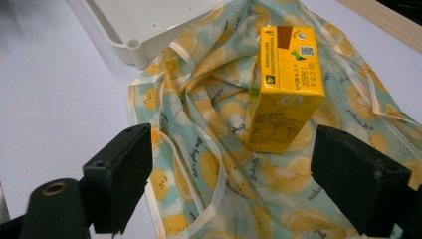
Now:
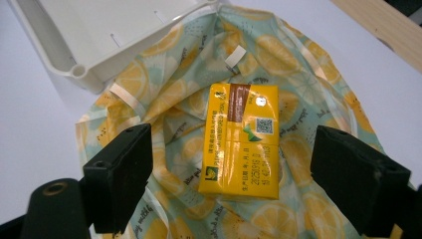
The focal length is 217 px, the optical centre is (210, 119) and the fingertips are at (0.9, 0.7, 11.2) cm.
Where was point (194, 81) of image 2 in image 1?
[233, 48]
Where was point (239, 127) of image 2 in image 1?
[287, 51]
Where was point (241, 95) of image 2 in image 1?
[286, 32]
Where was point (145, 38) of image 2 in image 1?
[186, 22]
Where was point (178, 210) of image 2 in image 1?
[224, 149]
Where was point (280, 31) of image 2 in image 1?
[302, 14]
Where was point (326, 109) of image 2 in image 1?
[346, 75]
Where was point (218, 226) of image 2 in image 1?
[256, 172]
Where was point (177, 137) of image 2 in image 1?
[215, 101]
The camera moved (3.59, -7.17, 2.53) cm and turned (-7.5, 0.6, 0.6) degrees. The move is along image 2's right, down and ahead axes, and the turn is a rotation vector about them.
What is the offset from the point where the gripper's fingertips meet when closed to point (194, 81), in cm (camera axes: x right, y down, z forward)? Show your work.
In image 1: (233, 48)
Lens distortion: small
With the camera's turn undone = (233, 48) rotated by (7.5, -0.6, -0.6) degrees = (231, 15)
Disparity in y = 15 − 81 = -66 px
Pixels from centre = 15 − 119 = -104 px
Depth = (focal length × move down − pixels from centre × move ahead) ÷ disparity = (217 × (-7.17) − (-104) × 2.53) ÷ (-66) = (-1555.89 − (-263.12)) ÷ (-66) = -1292.77 ÷ (-66) = 19.6 cm
Right of the camera = (x − centre x) × depth ÷ focal length = (194 − 210) × 19.6 ÷ 217 = -1.4 cm
Down from the camera = (y − centre y) × depth ÷ focal length = (81 − 119) × 19.6 ÷ 217 = -3.4 cm
Offset = (right, down, depth) − fingertips = (-1.4, -3.4, 19.6) − (0.9, 0.7, 11.2) = (-2.3, -4.1, 8.4) cm
Would closing now pinch that exact spot? no
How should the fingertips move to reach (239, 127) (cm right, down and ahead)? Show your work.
In image 1: (287, 51)
Lens distortion: small
With the camera's turn undone = (287, 51) rotated by (7.5, -0.6, -0.6) degrees = (287, 18)
Disparity in y = 18 − 127 = -109 px
Pixels from centre = 18 − 119 = -101 px
Depth = (focal length × move down − pixels from centre × move ahead) ÷ disparity = (217 × (-7.17) − (-101) × 2.53) ÷ (-109) = (-1555.89 − (-255.53)) ÷ (-109) = -1300.36 ÷ (-109) = 11.9 cm
Right of the camera = (x − centre x) × depth ÷ focal length = (239 − 210) × 11.9 ÷ 217 = 1.6 cm
Down from the camera = (y − centre y) × depth ÷ focal length = (127 − 119) × 11.9 ÷ 217 = 0.4 cm
Offset = (right, down, depth) − fingertips = (1.6, 0.4, 11.9) − (0.9, 0.7, 11.2) = (0.7, -0.3, 0.7) cm
Would closing now pinch that exact spot? maybe
